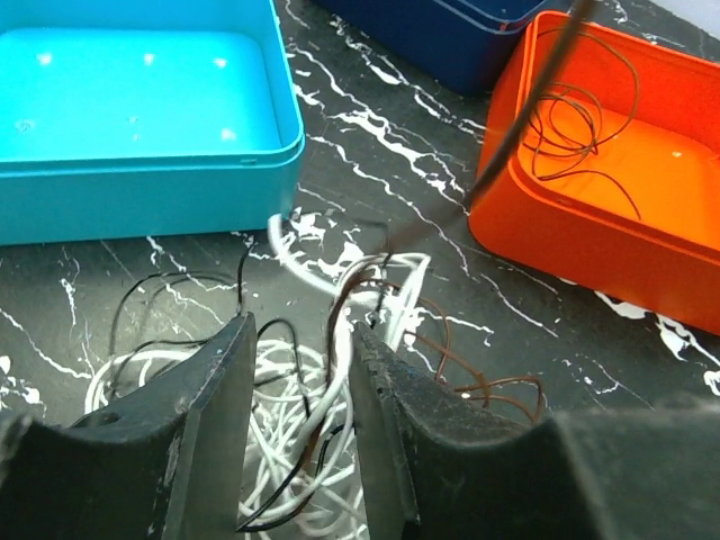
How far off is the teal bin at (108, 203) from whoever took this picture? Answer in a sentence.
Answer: The teal bin at (108, 203) lies at roughly 22.7cm from the camera.
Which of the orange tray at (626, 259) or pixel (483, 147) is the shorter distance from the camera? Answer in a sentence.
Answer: Checking the orange tray at (626, 259) against pixel (483, 147), the one with less depth is the orange tray at (626, 259).
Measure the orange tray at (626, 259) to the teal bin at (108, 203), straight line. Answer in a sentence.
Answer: Measured in 3D, the distance from the orange tray at (626, 259) to the teal bin at (108, 203) is 27.7cm.
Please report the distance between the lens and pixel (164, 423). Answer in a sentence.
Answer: Pixel (164, 423) has a depth from the camera of 6.8cm.
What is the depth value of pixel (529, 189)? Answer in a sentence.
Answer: The distance between the camera and pixel (529, 189) comes out to 26.8cm.
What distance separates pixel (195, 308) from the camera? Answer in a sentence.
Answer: Measured from the camera, pixel (195, 308) is 24.1cm away.
